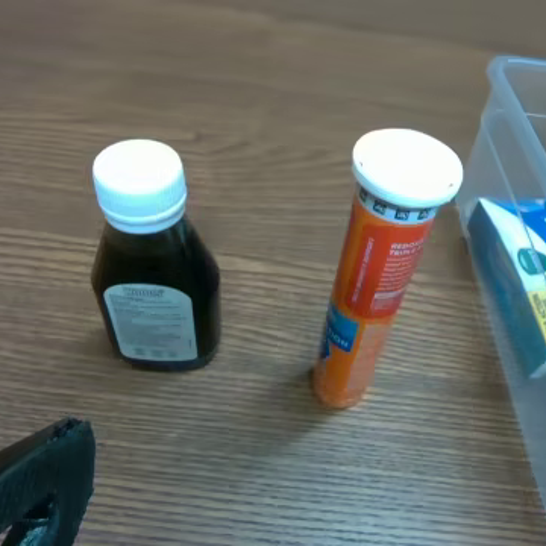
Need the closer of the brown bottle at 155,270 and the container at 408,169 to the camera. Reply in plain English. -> The container, by the look of it.
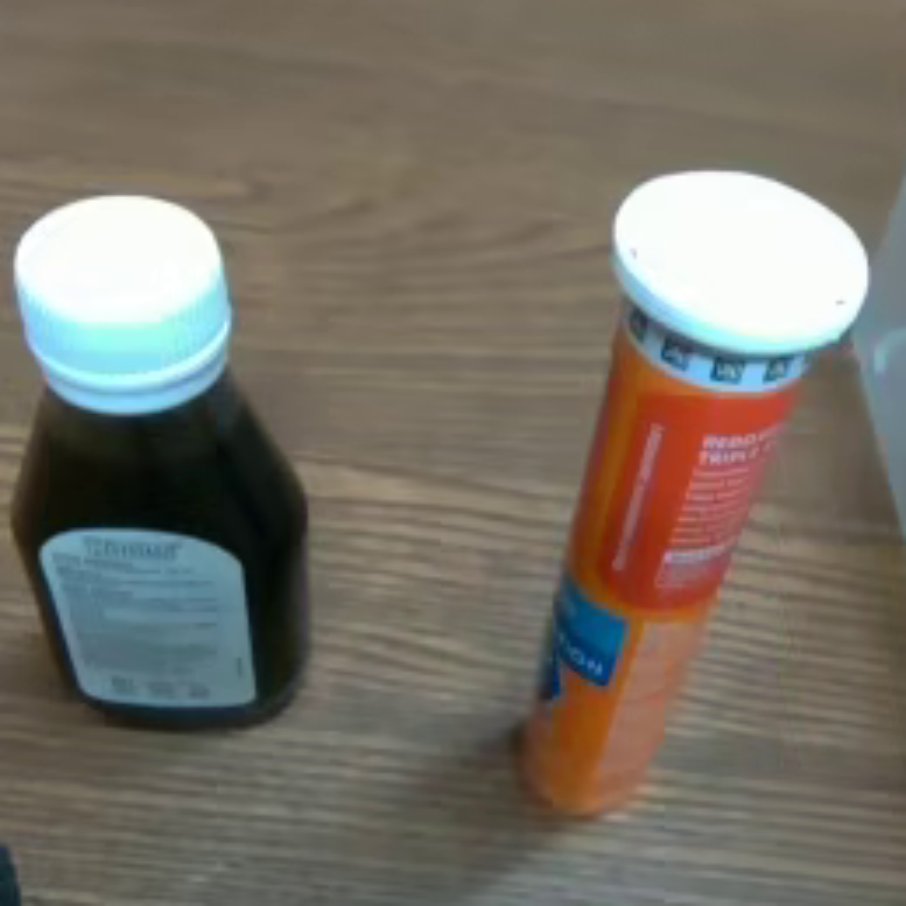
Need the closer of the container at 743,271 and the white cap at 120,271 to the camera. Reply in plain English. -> The container, by the look of it.
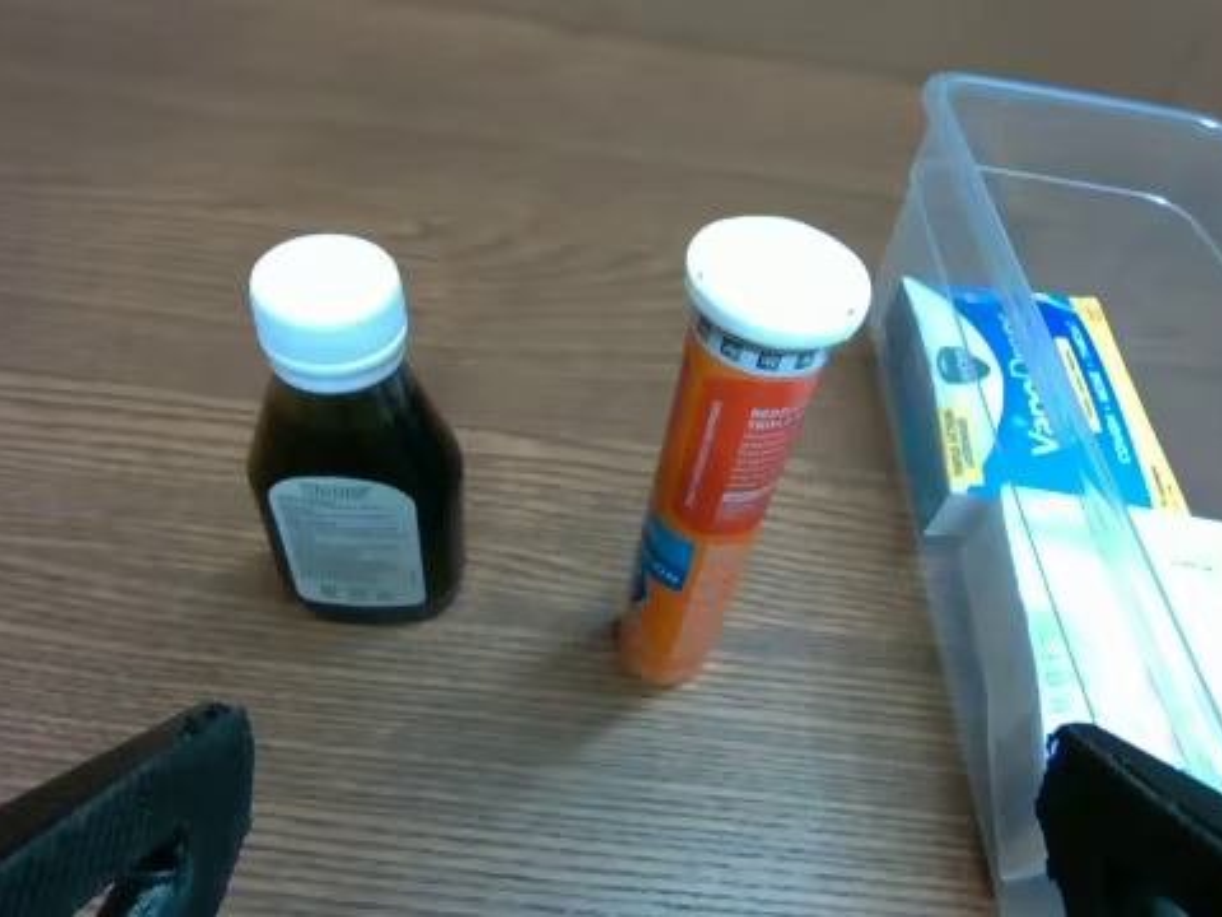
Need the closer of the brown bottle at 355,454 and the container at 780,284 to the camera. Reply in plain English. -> The container, by the look of it.
